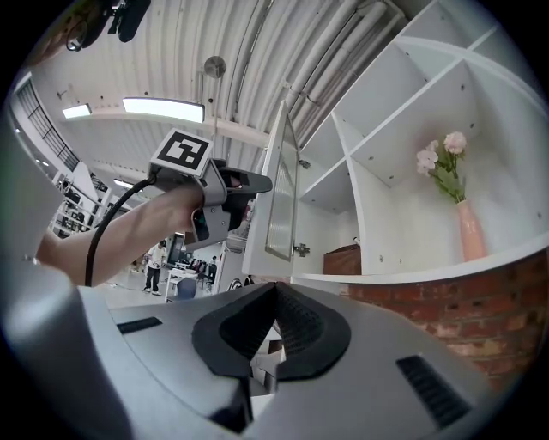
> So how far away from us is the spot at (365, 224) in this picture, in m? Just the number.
0.236
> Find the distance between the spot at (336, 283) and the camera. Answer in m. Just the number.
0.494
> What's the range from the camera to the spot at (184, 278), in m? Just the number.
2.169
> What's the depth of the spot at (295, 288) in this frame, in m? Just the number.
0.095
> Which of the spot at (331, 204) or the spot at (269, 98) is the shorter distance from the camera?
spot at (331, 204)
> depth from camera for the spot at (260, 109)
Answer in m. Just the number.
1.288
